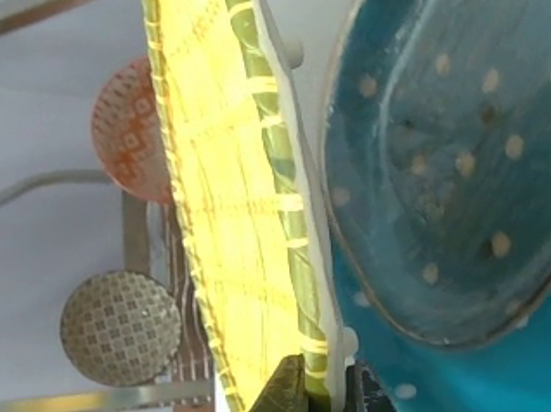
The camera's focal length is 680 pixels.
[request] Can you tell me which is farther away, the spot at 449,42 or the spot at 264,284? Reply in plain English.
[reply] The spot at 449,42 is further.
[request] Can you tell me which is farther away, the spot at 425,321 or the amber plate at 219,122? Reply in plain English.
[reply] The spot at 425,321 is further.
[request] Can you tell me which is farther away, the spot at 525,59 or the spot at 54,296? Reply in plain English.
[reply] The spot at 54,296 is further.
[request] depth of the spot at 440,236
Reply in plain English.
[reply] 238 millimeters, roughly.
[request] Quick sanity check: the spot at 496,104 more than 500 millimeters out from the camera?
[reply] No
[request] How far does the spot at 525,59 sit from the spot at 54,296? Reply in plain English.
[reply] It's about 690 millimeters.
